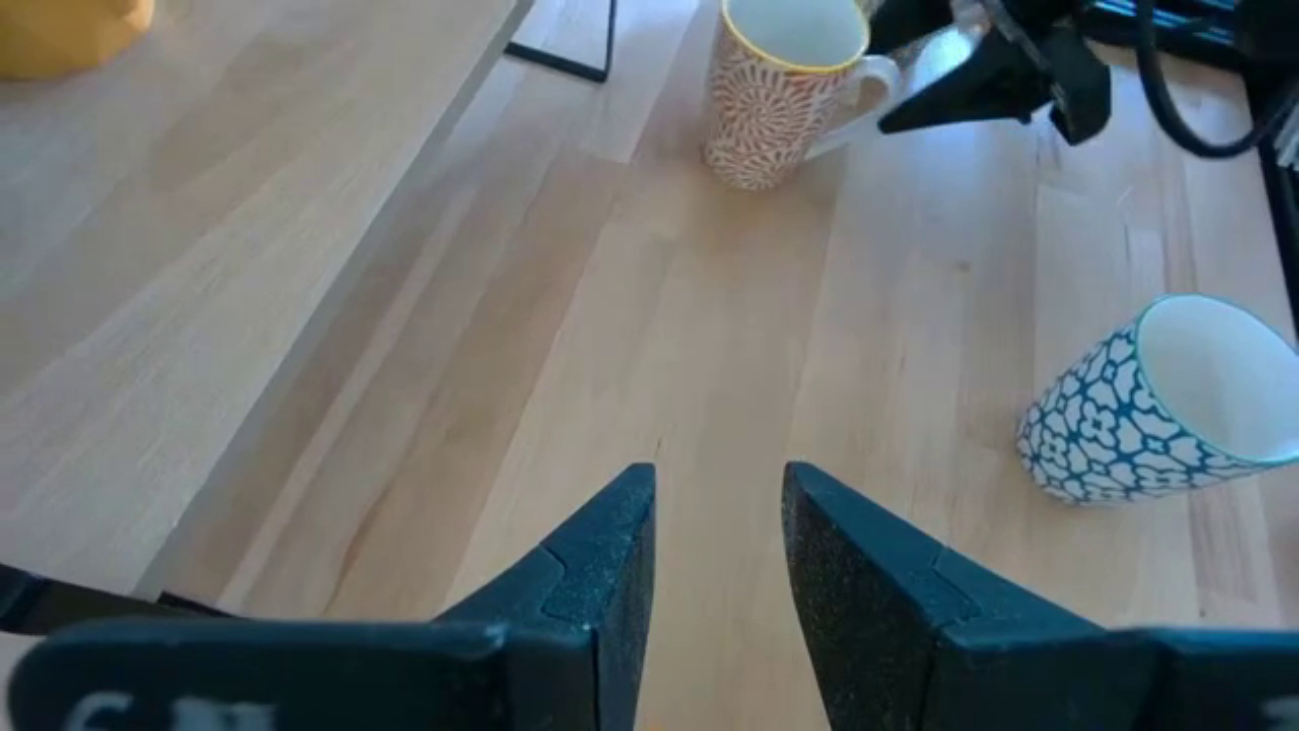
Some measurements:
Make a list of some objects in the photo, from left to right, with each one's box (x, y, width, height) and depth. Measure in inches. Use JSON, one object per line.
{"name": "red patterned mug", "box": [702, 0, 199, 189], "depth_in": 13.9}
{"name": "blue patterned mug", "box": [1017, 294, 282, 210], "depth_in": 12.5}

